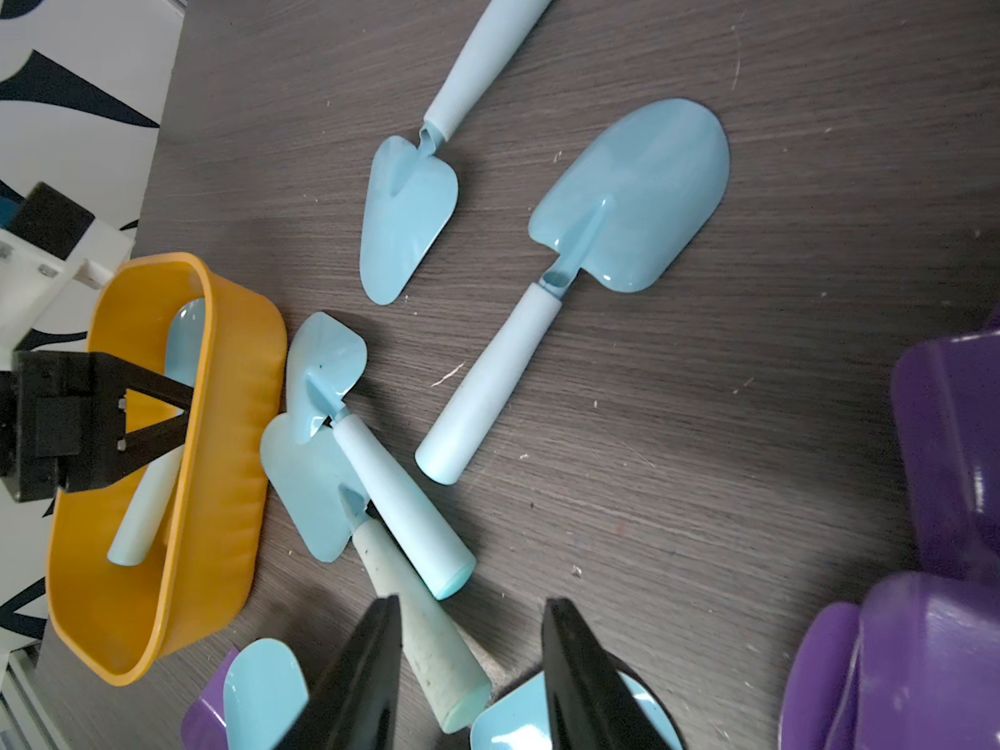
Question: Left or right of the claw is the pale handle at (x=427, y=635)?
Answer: left

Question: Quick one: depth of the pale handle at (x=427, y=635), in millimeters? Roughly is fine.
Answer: 188

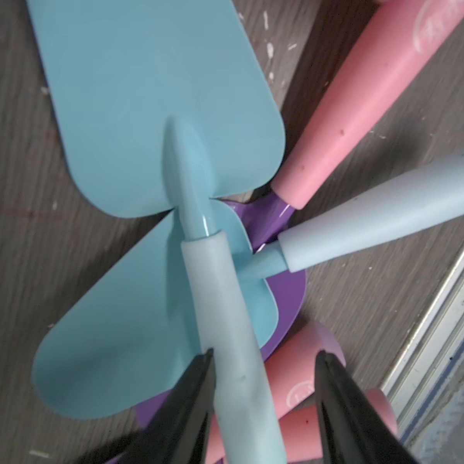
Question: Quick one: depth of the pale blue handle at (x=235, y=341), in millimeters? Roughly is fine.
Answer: 88

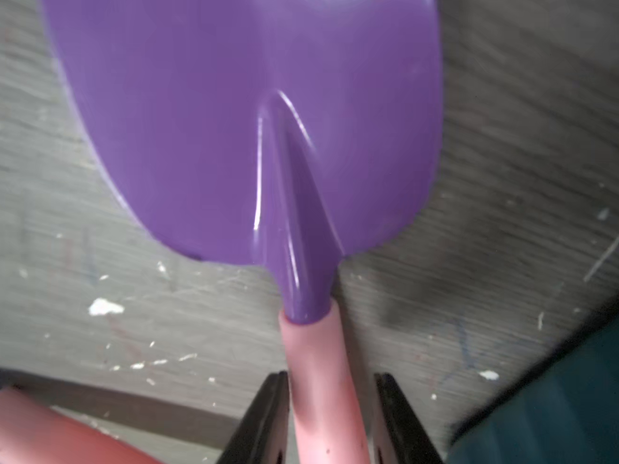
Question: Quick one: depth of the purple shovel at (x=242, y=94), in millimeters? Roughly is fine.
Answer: 62

